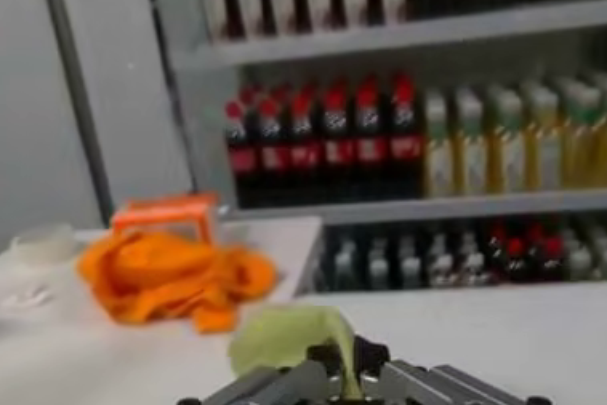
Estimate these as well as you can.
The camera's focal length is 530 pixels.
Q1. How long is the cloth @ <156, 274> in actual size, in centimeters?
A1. 24.8 cm

